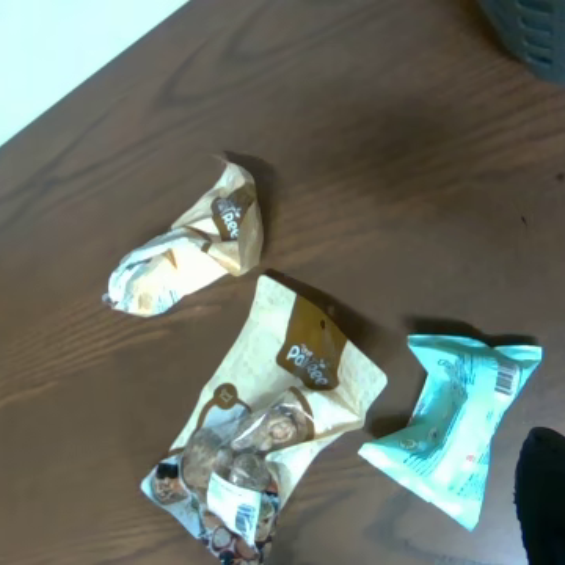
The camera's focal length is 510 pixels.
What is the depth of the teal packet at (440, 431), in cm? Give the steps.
Physical span ≈ 11.5 cm
Opposite edges: (416, 493), (477, 337)
Span in pixels = √((477 - 416)² + (493 - 337)²) = 168 px
Distance from the camera = focal length × physical span / span in pixels = 510 × 11.5 / 168 = 34.9 cm
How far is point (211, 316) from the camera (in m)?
0.487
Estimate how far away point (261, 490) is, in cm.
39.0
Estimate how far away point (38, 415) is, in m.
0.579
